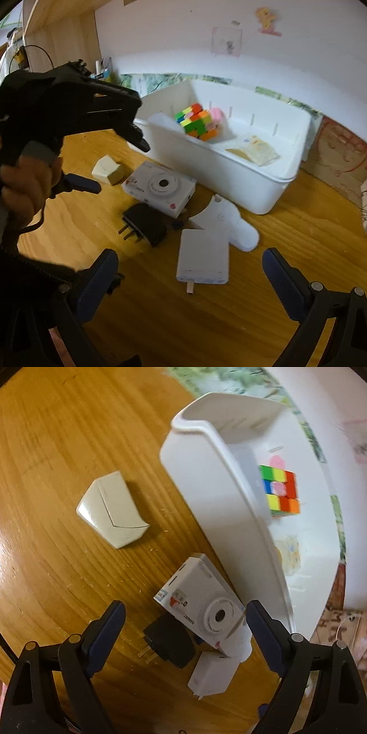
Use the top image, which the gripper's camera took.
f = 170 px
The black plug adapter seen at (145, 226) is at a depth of 20 cm.
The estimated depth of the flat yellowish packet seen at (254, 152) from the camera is 28 cm.
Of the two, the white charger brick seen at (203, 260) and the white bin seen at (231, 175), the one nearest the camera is the white charger brick.
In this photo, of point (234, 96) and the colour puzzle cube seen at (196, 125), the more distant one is point (234, 96).
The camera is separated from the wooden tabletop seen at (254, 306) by 15 cm.
